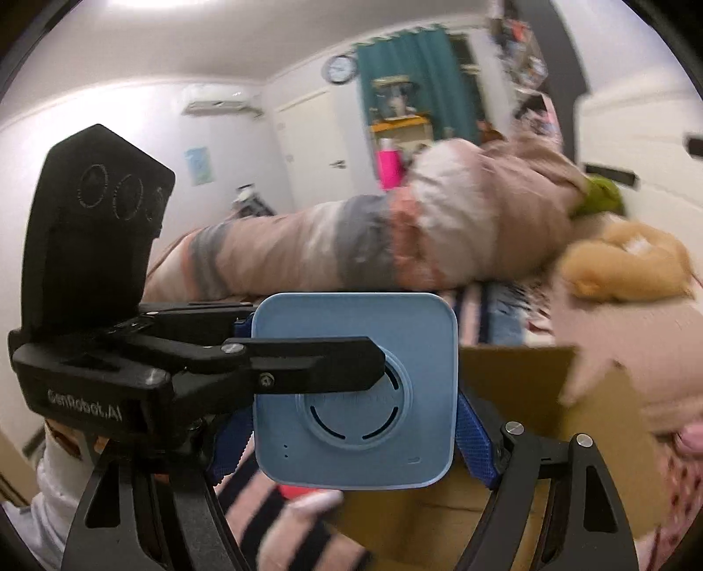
Question: So how far away from us is the open cardboard box near (549, 404) in this picture?
Answer: 18 cm

Question: Point (463, 143) further away than point (267, 313)? Reply YES or NO.
Answer: YES

Question: Distance of point (330, 68) from the lens?
Answer: 238 cm

Question: I'm trying to figure out how much farther back point (276, 97) is than point (292, 260). Any idea?
Answer: 211 cm

Question: Seen from the camera, which is farther off, point (433, 319) or point (183, 125)?
Answer: point (183, 125)

